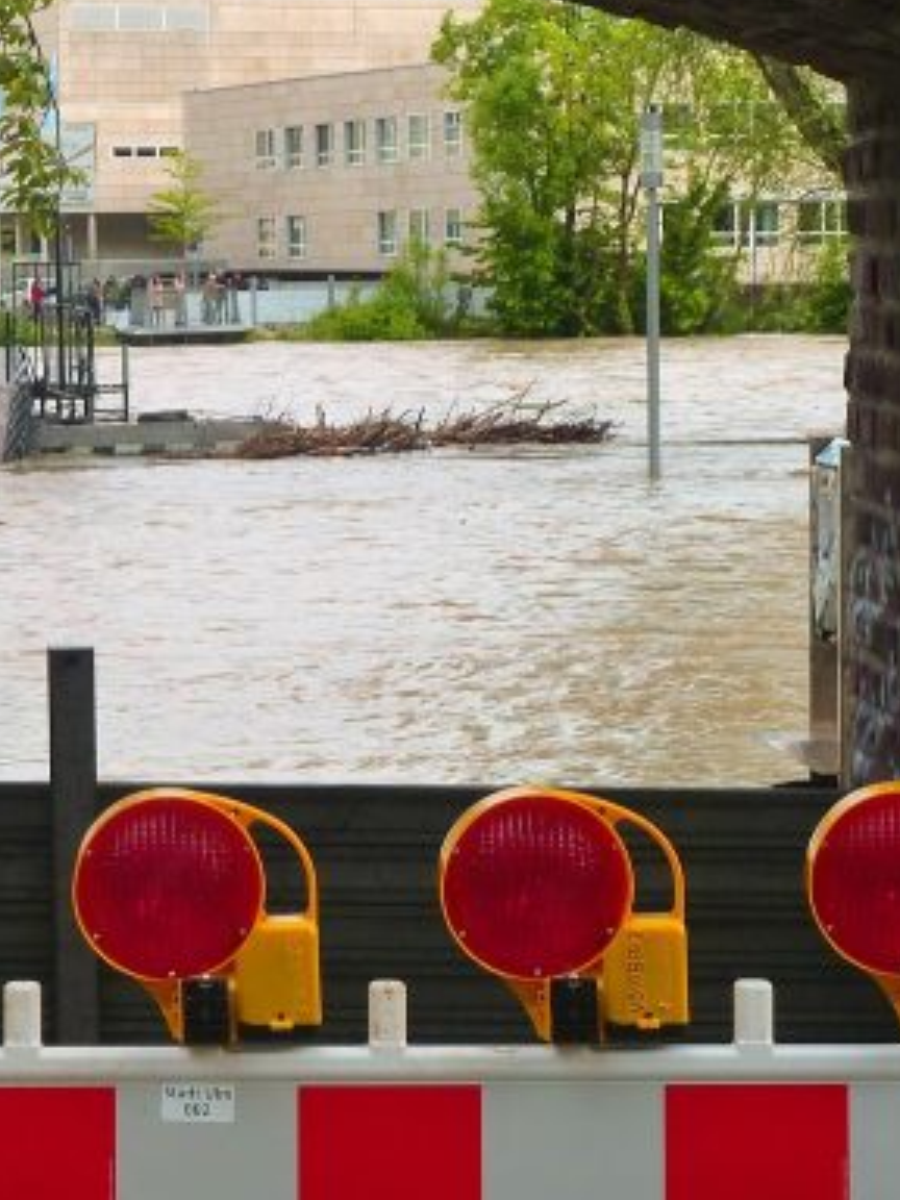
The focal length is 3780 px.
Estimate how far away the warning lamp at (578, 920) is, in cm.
358.4
